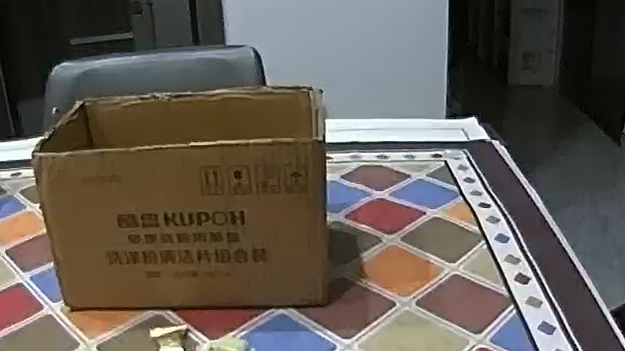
(1) Suppose the planner flips the frame vertically. Which side, right or left, holds the cardboard box @ column 173, row 199? Answer in JSON.
Solution: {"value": "left"}
(2) If one arm comes in from the left edge of the photo and another from the right, which arm is nearer to the cardboard box @ column 173, row 199, left or right? Answer in JSON.
Solution: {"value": "left"}
